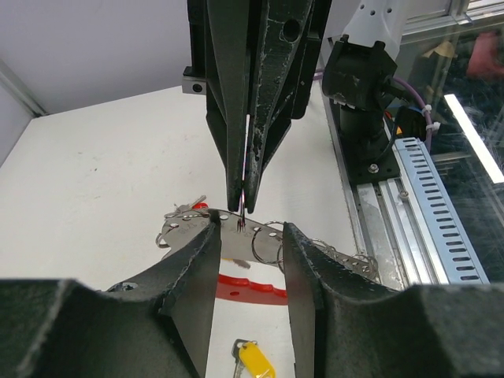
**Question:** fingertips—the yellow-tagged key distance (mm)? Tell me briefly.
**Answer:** Roughly 242 millimetres.

